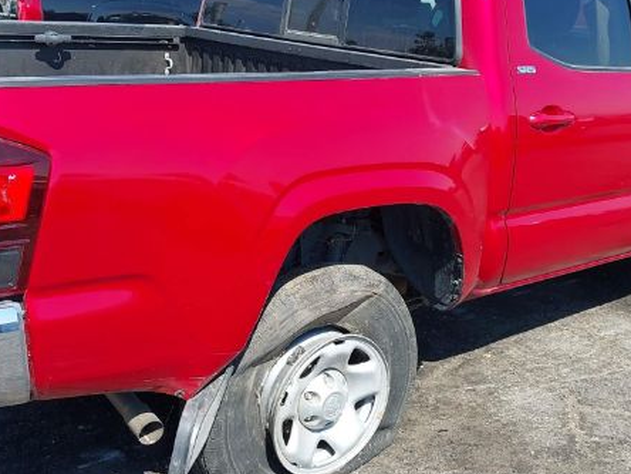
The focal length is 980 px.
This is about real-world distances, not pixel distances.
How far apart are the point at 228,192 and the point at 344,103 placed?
0.55 metres

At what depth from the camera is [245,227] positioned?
281 cm

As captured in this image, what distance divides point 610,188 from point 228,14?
6.59 feet

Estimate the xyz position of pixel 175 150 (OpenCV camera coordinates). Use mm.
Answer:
(-375, -232, 2625)

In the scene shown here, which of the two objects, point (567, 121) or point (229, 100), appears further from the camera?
point (567, 121)

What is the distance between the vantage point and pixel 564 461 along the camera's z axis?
3.62 m

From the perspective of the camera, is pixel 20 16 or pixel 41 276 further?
pixel 20 16

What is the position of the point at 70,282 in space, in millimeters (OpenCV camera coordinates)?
(-641, 119, 2566)

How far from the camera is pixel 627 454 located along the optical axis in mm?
3695

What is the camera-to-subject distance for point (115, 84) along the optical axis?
2538mm

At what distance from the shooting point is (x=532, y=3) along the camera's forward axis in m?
3.81

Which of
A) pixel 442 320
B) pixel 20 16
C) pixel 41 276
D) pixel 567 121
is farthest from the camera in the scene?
pixel 20 16

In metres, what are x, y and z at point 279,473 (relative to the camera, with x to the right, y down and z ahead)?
(-0.12, 0.78, 3.27)

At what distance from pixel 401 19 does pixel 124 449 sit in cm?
197

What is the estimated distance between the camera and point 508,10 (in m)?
3.67

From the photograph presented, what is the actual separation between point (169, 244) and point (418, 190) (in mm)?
991

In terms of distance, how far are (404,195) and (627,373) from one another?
1787mm

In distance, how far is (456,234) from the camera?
3.54 meters

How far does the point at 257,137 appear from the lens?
2805 millimetres

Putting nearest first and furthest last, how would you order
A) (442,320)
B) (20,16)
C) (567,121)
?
(567,121)
(442,320)
(20,16)

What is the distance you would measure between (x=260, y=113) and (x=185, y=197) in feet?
1.16

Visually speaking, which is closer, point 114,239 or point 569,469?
point 114,239

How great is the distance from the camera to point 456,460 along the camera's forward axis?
3.60 m
